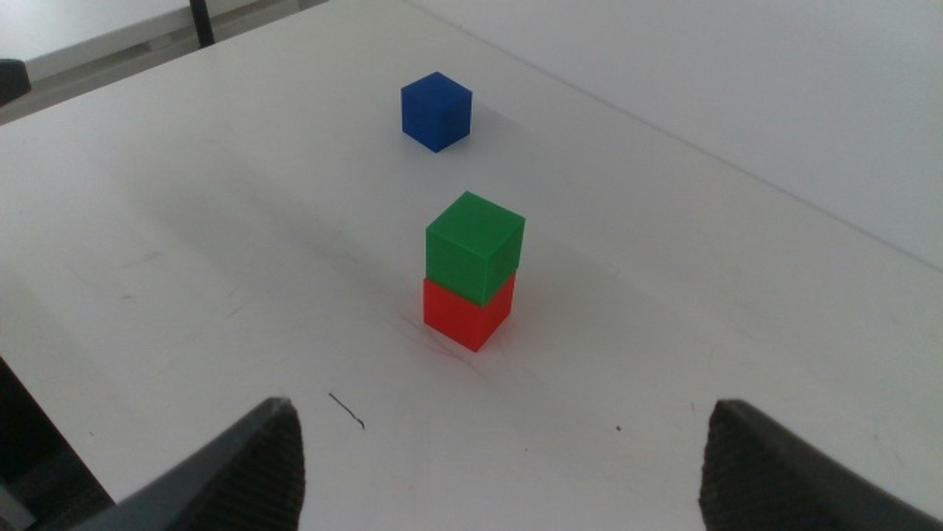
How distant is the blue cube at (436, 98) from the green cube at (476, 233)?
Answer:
26.9 centimetres.
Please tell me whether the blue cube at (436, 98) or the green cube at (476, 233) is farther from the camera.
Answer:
The blue cube.
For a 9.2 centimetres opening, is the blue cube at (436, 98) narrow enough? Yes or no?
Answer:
Yes.
